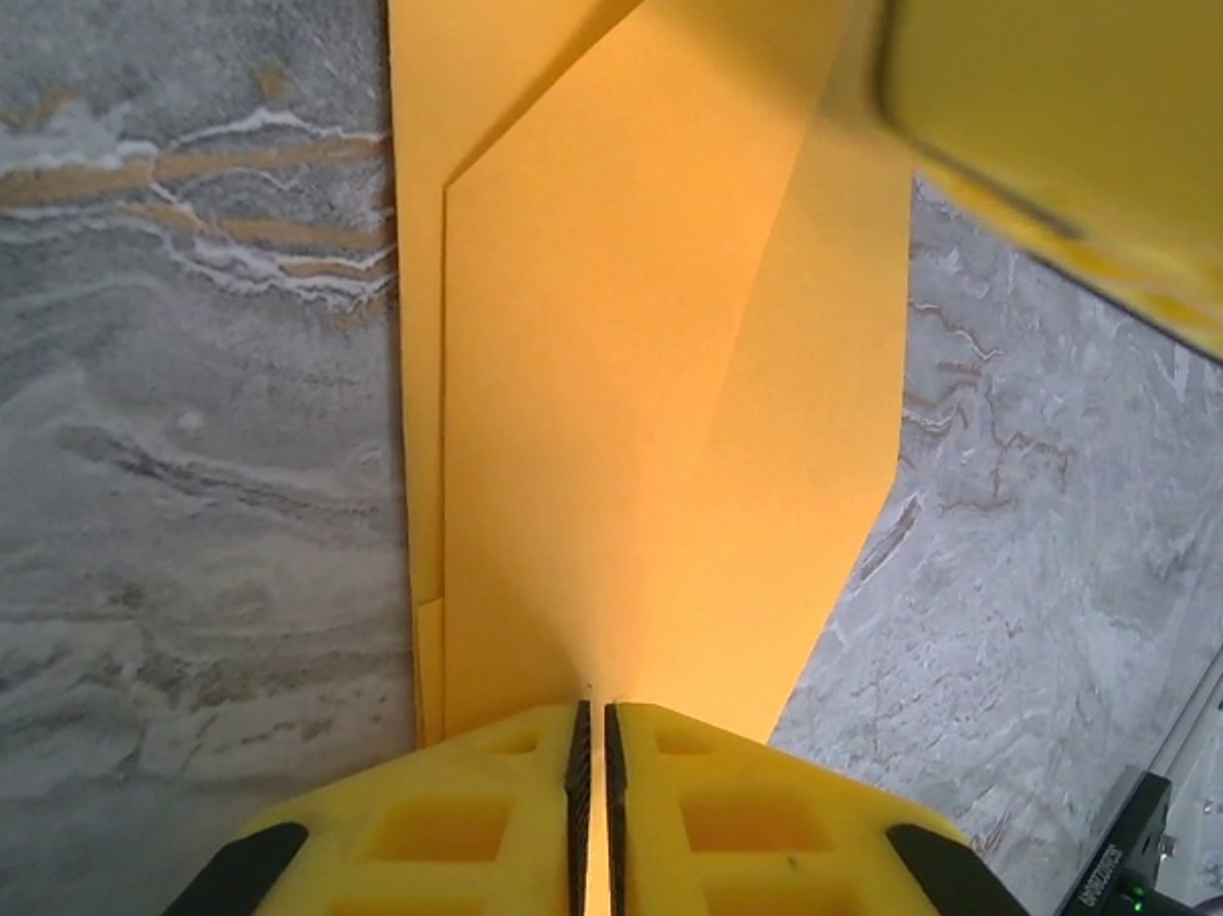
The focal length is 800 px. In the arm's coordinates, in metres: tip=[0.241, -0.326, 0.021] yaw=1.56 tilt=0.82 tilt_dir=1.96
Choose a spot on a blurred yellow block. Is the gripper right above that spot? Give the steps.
Blurred yellow block: pixel (1062, 102)
Going straight down, the gripper lands at: (553, 722)
Error right in the picture ~ 0.004 m
Error up in the picture ~ 0.064 m
Picture right, in the arm's axes = (cos(yaw), sin(yaw)) = (cos(1.56), sin(1.56)) = (0.011, 1.000)
Picture up, in the arm's axes = (-sin(yaw), cos(yaw)) = (-1.000, 0.011)
Move = error right * picture right + error up * picture up = 0.004 * (0.011, 1.000) + 0.064 * (-1.000, 0.011) = (-0.064, 0.005) m
Goal = tip + move = (0.241, -0.326) + (-0.064, 0.005) = (0.177, -0.321) m
Length of the move = sqrt((-0.064)**2 + 0.005**2) = 0.064 m
Lined up (within 0.02 m)? 0.064 >= 0.02, so no
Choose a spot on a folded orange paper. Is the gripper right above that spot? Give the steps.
Folded orange paper: pixel (617, 470)
Going straight down, the gripper lands at: (553, 722)
Error right in the picture ~ 0.010 m
Error up in the picture ~ 0.031 m
Picture right, in the arm's axes = (cos(yaw), sin(yaw)) = (cos(1.56), sin(1.56)) = (0.011, 1.000)
Picture up, in the arm's axes = (-sin(yaw), cos(yaw)) = (-1.000, 0.011)
Move = error right * picture right + error up * picture up = 0.010 * (0.011, 1.000) + 0.031 * (-1.000, 0.011) = (-0.031, 0.010) m
Goal = tip + move = (0.241, -0.326) + (-0.031, 0.010) = (0.210, -0.316) m
Length of the move = sqrt((-0.031)**2 + 0.010**2) = 0.033 m
Lined up (within 0.02 m)? 0.033 >= 0.02, so no
